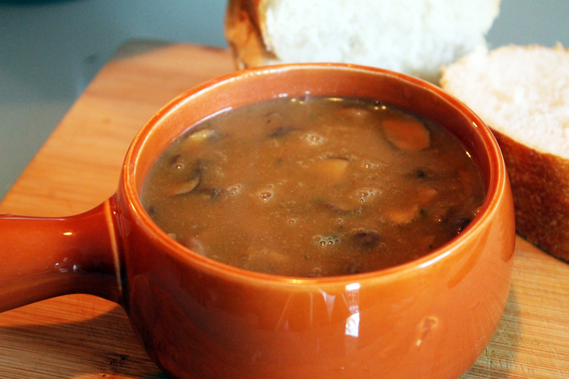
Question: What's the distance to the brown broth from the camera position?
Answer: ~27.9 cm

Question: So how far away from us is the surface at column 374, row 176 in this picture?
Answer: ~28.6 cm

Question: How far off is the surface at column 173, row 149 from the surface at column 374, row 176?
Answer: ~7.2 cm

